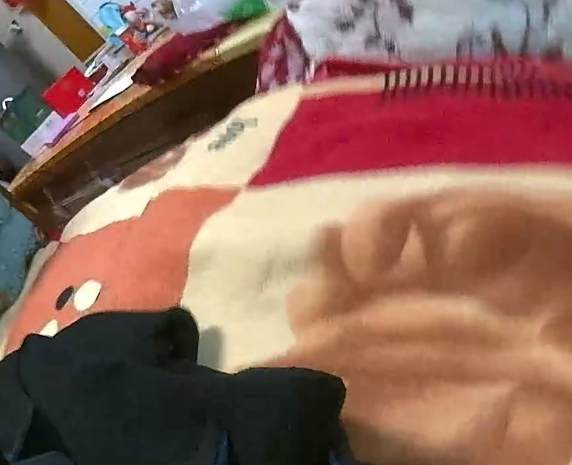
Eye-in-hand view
Question: Which is the closer of the two, the surface at (133,50) or the surface at (34,67)?
Answer: the surface at (133,50)

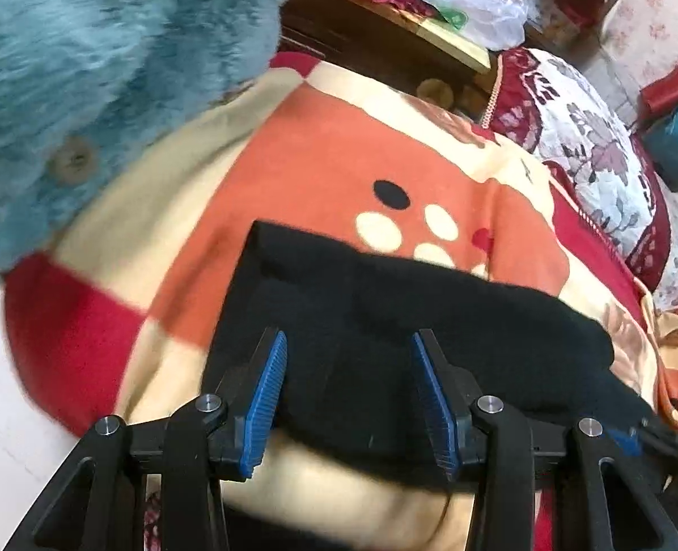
Question: Which is the closer of the two, the surface at (179,102) or the surface at (483,251)?
Answer: the surface at (179,102)

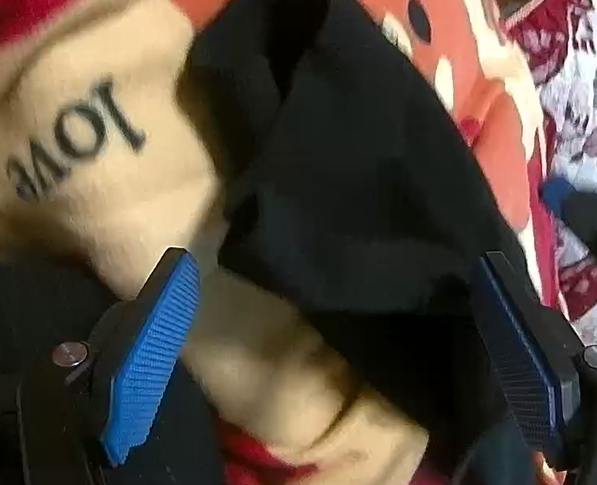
Question: Which is the closer of the two, the surface at (585,137) or the surface at (54,292)?
Answer: the surface at (54,292)

